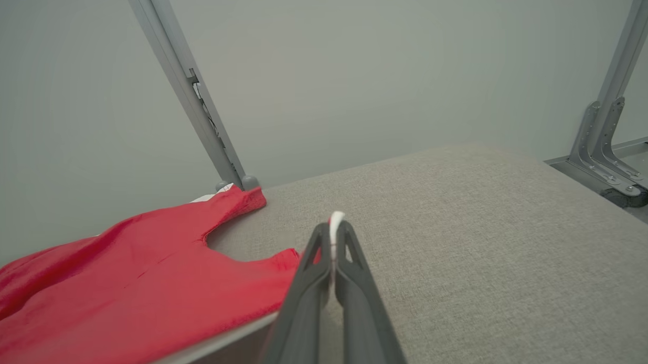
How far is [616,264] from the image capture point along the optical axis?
17.3cm

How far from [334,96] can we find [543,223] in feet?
1.565

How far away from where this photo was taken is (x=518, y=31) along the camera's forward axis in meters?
0.567

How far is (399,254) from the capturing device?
0.698 ft

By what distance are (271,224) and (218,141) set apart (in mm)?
431

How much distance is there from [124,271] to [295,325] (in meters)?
0.279

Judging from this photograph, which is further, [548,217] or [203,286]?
[548,217]

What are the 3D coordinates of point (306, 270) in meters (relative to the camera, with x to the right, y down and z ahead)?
(-0.005, 0.027, 0.077)

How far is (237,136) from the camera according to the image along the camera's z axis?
62.6cm

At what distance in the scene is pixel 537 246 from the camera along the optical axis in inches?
7.77

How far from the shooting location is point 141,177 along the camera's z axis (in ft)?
2.128

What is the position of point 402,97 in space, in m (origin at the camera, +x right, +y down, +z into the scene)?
(0.183, -0.196, 0.619)

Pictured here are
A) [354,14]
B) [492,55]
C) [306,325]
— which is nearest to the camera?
[306,325]

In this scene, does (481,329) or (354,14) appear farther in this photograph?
(354,14)

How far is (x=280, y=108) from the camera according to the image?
1.978 feet

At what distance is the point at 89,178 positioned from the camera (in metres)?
0.631

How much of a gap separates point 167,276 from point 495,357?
0.250 m

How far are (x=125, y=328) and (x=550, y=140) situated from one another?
0.987 metres

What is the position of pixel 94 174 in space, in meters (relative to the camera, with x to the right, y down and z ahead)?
(-0.557, -0.017, 0.628)

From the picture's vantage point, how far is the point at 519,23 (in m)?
0.561

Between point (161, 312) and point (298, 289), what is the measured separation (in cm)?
17.2

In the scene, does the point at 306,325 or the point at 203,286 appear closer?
the point at 306,325

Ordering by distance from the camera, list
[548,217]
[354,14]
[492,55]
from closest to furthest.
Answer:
[548,217], [354,14], [492,55]
